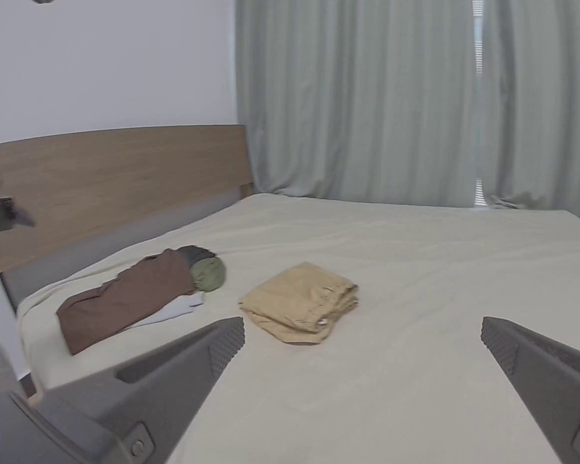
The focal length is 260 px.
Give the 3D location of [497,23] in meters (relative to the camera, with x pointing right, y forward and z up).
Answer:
(0.945, 0.703, 1.000)

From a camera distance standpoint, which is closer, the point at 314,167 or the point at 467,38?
the point at 467,38

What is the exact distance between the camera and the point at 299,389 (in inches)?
16.69

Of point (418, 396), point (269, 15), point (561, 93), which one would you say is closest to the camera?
point (418, 396)

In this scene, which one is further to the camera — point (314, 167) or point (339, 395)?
point (314, 167)

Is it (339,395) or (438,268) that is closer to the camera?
(339,395)

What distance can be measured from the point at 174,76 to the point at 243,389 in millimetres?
1436

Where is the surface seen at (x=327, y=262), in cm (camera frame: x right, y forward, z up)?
(11.9, 82.8, -9.9)

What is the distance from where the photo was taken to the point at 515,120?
846 millimetres

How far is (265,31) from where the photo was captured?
1343 mm

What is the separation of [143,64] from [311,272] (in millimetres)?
1240

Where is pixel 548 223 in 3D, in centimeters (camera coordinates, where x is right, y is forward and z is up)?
(115.6, 79.3, -0.7)

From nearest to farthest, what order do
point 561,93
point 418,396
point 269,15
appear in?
point 418,396 < point 561,93 < point 269,15

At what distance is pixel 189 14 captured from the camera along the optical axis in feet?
3.81

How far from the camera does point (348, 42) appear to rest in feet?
3.81

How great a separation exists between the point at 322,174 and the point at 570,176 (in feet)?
4.70

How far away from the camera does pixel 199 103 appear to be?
1394 mm

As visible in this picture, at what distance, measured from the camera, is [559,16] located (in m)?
0.50

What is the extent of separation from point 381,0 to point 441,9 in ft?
1.09

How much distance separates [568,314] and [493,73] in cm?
113.9

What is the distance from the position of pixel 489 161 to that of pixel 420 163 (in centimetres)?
37.6

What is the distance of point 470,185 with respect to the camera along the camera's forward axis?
111.7cm

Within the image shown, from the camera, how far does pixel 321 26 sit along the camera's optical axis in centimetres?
118.8
